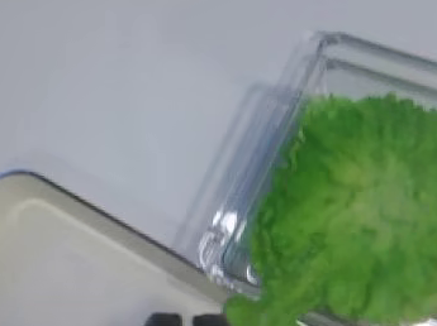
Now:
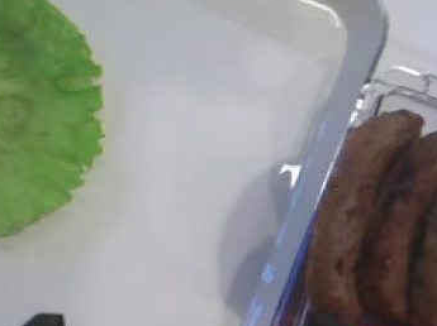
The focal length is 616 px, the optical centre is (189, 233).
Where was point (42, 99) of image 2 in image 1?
out of view
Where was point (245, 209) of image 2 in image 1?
out of view
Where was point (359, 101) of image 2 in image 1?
out of view
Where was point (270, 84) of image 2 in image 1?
out of view
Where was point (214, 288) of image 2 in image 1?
out of view
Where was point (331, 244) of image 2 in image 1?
out of view
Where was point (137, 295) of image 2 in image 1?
out of view
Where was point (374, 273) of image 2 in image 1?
out of view
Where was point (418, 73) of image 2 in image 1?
out of view
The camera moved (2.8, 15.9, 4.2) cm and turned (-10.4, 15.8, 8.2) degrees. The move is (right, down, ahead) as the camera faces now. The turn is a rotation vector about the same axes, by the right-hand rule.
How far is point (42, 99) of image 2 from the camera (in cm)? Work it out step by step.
Match in image 1: out of view, so can't triangulate
Estimated depth ≈ 27.4 cm
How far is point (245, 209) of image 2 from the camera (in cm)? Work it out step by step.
Match in image 1: out of view, so can't triangulate
Estimated depth ≈ 29.4 cm
